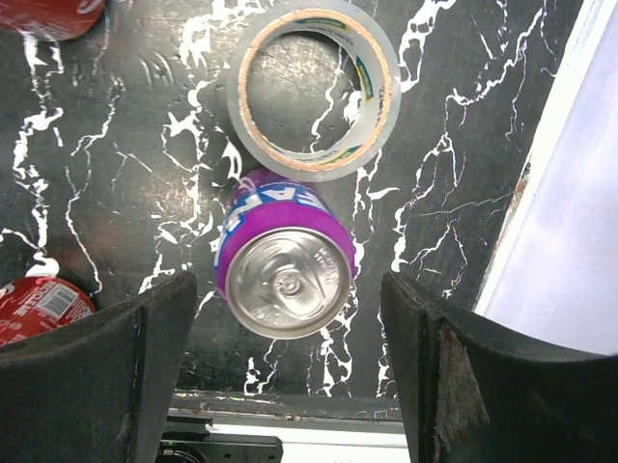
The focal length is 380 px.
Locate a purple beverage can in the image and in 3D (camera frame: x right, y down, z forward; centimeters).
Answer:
(286,270), at (-1.0, 1.5, 16.0)

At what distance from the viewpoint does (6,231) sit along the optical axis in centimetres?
24.7

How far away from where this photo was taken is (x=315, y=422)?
34.8cm

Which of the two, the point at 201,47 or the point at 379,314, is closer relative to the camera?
the point at 201,47

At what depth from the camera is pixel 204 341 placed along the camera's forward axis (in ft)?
0.980

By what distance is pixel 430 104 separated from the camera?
26.0cm

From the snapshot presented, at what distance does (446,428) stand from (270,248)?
9.2 cm

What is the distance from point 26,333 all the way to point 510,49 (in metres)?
0.346

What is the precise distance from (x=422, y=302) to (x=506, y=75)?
22.7cm

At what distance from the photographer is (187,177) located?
0.252 metres

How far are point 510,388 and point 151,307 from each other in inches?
3.40

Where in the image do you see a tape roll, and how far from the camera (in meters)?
(311, 92), 0.246 meters

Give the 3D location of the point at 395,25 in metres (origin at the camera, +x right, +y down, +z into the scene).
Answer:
(0.054, -0.133, 0.239)

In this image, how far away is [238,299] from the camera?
160 mm

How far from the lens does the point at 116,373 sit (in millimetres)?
82

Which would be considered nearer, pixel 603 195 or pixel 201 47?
pixel 201 47

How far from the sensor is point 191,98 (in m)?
0.236

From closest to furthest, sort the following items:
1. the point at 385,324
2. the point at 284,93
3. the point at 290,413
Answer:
the point at 385,324 < the point at 284,93 < the point at 290,413

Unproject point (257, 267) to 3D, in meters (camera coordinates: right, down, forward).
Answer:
(-0.022, 0.013, 0.157)
